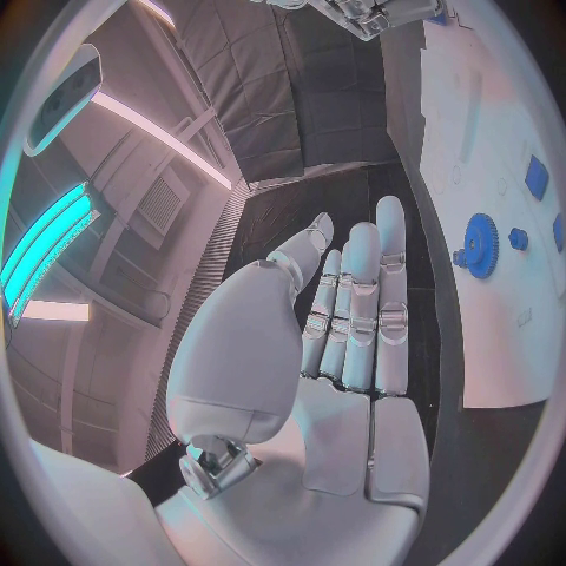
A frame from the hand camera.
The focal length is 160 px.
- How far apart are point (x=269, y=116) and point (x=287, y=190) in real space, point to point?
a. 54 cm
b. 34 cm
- a
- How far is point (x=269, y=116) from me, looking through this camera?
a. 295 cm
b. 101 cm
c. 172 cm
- b
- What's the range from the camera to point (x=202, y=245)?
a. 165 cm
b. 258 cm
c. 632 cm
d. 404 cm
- a
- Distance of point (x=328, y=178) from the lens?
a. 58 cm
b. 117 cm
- b
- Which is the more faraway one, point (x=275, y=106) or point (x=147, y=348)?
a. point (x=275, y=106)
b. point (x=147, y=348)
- b
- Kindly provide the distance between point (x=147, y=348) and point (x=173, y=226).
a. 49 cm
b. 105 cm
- b
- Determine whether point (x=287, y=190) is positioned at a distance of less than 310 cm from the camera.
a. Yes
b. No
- a
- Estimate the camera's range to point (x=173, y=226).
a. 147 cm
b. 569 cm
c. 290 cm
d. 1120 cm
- a
